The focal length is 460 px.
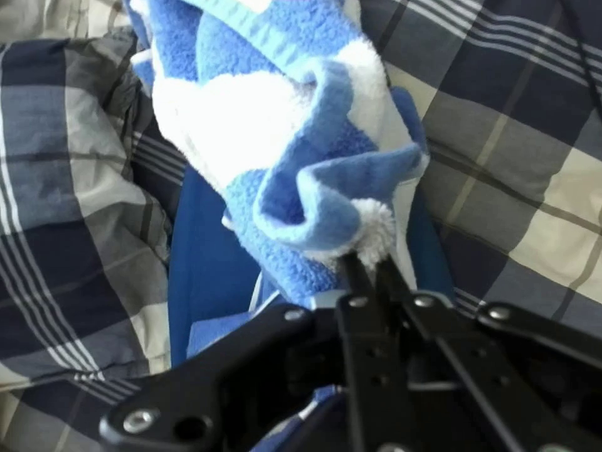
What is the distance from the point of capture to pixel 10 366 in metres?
0.506

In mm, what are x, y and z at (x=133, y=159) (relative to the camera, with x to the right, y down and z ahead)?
(-211, -84, 569)

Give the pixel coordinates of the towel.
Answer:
[249,119]

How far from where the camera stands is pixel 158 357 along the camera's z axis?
0.541 m

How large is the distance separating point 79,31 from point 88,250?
0.278 m

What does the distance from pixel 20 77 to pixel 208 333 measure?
32.8 cm

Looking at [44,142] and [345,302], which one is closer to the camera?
[345,302]

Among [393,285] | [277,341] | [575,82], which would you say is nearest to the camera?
[277,341]

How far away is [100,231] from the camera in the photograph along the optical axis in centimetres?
49.6

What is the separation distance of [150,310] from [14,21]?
397 millimetres

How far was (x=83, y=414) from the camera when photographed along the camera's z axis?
55.7 centimetres

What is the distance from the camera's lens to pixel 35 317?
0.487 meters

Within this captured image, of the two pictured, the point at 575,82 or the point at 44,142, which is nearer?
the point at 44,142

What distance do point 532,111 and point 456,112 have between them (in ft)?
0.260

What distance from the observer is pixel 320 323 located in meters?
0.126

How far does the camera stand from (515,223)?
0.537 m

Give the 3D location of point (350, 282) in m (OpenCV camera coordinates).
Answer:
(0.015, 0.018, 0.144)

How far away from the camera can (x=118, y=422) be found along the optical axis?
0.082 m
